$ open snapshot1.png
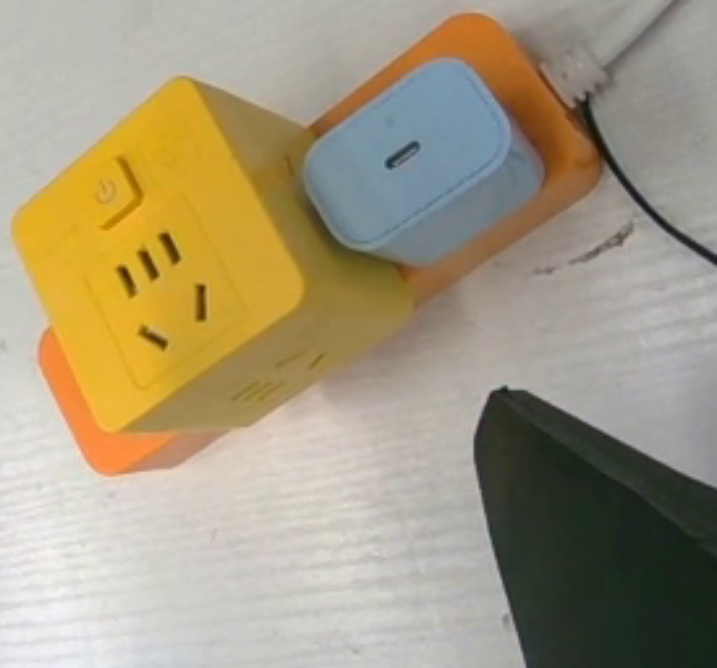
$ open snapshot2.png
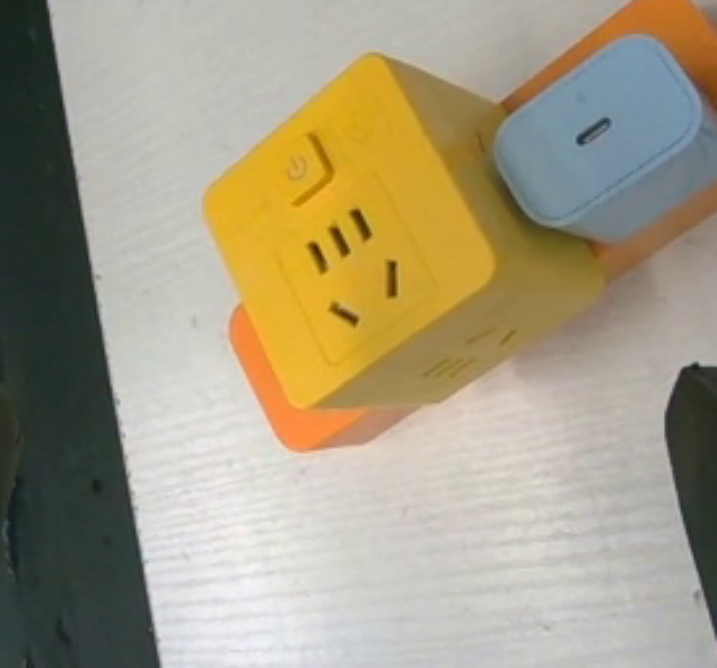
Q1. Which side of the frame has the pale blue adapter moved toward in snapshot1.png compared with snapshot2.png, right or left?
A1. left

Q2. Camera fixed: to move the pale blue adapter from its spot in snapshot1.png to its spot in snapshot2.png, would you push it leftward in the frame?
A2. no

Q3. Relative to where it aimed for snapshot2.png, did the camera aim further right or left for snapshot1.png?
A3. right

